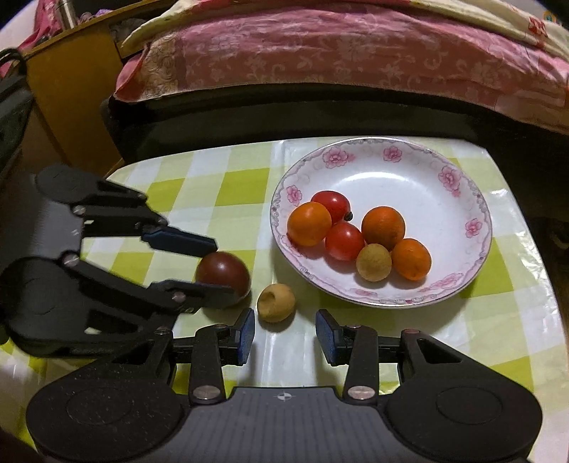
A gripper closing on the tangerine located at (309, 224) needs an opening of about 0.030m.
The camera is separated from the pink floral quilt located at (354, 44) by 0.222m.
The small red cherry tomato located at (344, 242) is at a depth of 0.184m.
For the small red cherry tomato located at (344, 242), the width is 0.027m.
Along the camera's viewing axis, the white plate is 0.204m out.
